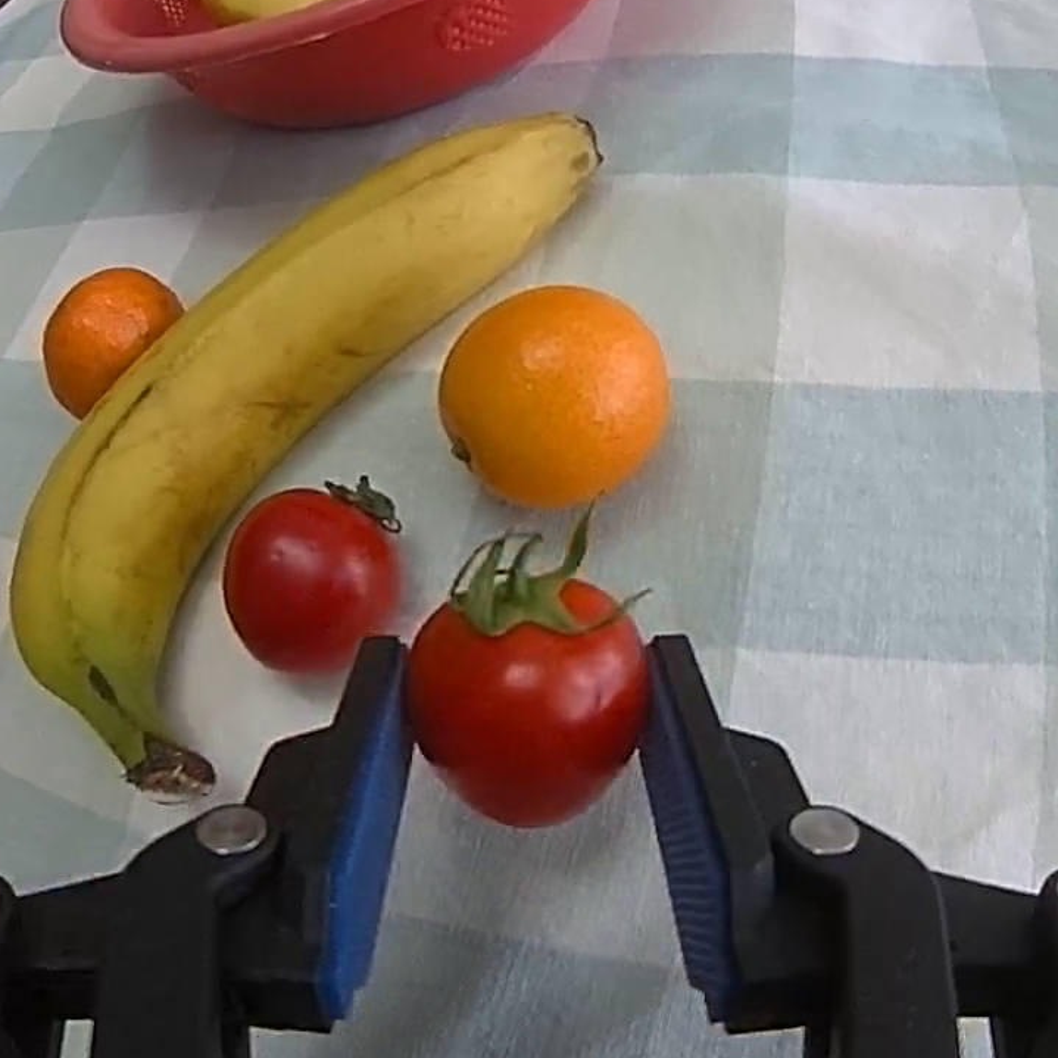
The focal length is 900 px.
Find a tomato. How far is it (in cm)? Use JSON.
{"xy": [309, 565], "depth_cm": 14.0}
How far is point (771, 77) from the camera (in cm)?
20.7
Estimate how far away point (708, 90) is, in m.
0.21
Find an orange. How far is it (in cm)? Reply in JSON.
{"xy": [555, 392], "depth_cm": 13.9}
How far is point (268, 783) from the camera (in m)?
0.09
